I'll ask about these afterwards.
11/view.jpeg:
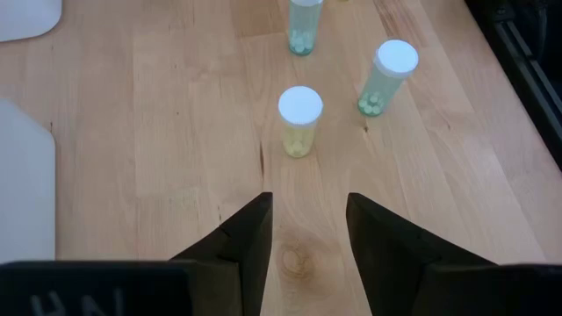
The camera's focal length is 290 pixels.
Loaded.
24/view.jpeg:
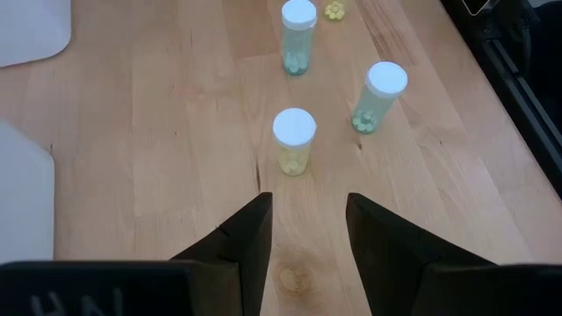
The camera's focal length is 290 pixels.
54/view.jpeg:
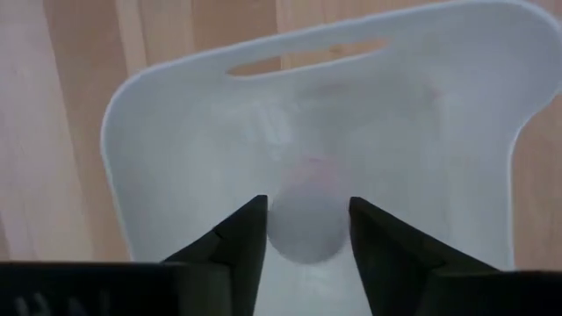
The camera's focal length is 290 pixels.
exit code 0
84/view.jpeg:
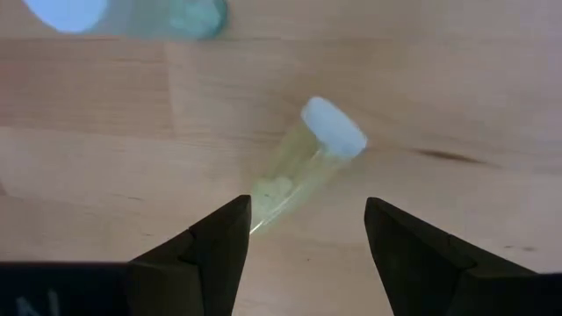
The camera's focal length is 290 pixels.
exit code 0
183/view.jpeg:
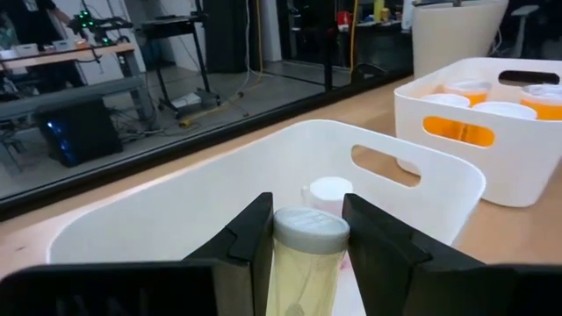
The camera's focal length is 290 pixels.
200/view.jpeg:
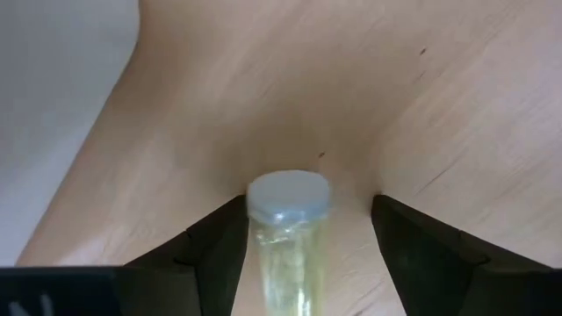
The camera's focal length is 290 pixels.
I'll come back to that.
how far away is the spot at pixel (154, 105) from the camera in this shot 9.7 centimeters or so.
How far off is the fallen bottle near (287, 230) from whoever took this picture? Around 10.1 centimeters.
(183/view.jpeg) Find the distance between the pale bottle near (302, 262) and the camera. It's 9.3 centimeters away.
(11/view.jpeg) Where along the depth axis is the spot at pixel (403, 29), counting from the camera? I'd estimate 28.7 centimeters.
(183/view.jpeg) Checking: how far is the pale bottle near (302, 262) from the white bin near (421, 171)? ~12.1 centimeters
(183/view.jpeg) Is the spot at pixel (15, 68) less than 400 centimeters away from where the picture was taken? Yep.
